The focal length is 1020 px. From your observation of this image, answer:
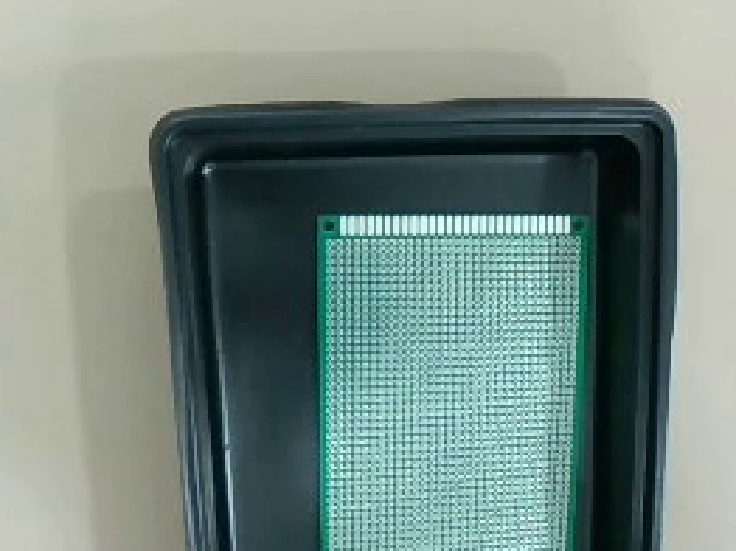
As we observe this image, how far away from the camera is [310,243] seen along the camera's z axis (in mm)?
281

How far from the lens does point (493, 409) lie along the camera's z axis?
0.974 ft

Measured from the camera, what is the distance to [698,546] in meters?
0.320

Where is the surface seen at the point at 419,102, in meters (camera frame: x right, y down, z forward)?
(0.013, -0.044, 0.257)

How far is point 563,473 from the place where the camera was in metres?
0.303

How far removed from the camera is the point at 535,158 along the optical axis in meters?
0.286

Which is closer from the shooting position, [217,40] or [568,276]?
[217,40]

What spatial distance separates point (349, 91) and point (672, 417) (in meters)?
0.144

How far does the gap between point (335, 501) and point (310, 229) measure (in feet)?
0.266

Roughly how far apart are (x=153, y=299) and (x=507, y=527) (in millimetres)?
127

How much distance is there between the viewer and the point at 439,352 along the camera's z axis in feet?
0.957

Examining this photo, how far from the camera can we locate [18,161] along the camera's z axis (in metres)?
0.269

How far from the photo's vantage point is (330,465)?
29.2cm

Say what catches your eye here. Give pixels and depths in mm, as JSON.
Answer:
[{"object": "flat BCB", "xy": [456, 409], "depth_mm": 295}]

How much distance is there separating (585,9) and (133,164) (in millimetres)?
138

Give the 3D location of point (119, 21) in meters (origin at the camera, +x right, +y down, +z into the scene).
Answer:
(-0.068, -0.070, 0.268)

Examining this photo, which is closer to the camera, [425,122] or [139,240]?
[425,122]
